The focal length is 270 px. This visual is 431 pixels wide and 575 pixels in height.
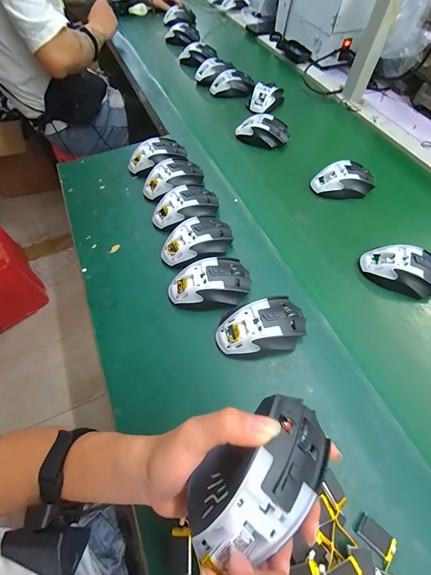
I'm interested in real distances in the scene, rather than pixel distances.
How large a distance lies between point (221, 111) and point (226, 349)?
0.668m

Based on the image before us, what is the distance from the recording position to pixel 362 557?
9.49 inches

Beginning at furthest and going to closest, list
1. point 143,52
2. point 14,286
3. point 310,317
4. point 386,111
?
point 14,286, point 143,52, point 386,111, point 310,317

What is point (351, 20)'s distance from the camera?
2.270 feet

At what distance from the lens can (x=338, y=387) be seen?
33.0 centimetres

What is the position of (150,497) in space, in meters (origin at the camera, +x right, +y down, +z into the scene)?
(-0.049, 0.158, 0.201)

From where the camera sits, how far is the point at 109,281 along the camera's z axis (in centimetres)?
41.7

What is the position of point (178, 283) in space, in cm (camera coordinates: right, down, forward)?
(-5.3, -0.6, 38.9)

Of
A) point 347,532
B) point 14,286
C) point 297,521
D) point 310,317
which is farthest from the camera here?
point 14,286

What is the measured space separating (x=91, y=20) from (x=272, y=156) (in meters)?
0.732

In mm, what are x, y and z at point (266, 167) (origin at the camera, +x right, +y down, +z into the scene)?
(106, -254, 562)

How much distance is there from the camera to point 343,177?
0.496 meters

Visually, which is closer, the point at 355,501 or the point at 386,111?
the point at 355,501

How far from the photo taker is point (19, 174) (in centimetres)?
147.7

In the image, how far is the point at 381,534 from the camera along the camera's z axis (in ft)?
0.844

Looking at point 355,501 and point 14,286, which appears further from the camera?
point 14,286

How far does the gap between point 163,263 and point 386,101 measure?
0.737 m

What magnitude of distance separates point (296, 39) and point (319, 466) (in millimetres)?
1107

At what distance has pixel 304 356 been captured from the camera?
35.1 cm

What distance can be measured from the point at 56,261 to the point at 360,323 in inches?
57.48

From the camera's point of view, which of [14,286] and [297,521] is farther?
[14,286]

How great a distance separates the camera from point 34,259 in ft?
4.657

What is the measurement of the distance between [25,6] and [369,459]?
1075mm
